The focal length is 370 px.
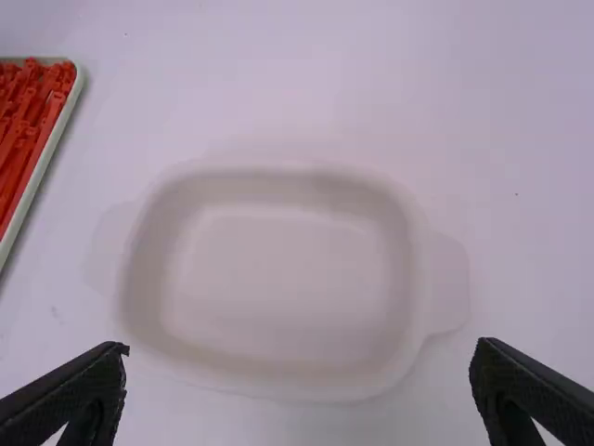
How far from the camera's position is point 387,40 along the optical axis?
338 mm

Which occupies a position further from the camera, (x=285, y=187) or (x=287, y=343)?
(x=285, y=187)

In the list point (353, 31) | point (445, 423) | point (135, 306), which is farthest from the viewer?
point (353, 31)

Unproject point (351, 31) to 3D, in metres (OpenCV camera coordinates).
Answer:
(0.051, -0.189, 0.348)

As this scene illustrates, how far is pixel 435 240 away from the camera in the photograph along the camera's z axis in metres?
0.223

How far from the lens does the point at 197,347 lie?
242 millimetres

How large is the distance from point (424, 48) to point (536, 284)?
22.4 centimetres

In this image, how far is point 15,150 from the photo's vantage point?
12.42 inches

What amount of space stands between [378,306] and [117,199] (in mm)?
226

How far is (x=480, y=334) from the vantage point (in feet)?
0.753

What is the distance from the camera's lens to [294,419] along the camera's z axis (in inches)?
8.78

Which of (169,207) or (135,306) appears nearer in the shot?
(135,306)

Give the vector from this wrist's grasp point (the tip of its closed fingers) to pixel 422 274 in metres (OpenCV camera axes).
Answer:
(0.071, -0.008, 0.114)

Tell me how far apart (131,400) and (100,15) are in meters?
0.402

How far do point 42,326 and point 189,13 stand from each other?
13.09 inches

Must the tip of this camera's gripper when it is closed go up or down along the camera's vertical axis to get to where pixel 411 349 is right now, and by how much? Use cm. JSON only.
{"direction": "down", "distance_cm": 3.1}

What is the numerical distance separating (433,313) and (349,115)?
18.1 centimetres

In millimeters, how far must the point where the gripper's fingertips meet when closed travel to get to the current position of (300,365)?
147

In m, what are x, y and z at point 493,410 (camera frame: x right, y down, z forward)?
(0.046, 0.043, 0.085)

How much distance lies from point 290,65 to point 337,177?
0.503ft

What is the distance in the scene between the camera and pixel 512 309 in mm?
233

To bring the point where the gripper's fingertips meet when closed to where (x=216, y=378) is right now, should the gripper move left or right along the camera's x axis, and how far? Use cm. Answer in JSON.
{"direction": "left", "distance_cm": 4.6}

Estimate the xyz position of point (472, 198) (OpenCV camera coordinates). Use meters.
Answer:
(0.128, -0.021, 0.266)

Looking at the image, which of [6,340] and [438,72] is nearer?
[6,340]

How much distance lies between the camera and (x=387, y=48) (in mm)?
334

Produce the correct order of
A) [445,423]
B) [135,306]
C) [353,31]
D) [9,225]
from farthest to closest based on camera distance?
[353,31], [9,225], [135,306], [445,423]

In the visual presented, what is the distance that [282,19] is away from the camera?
36.6cm
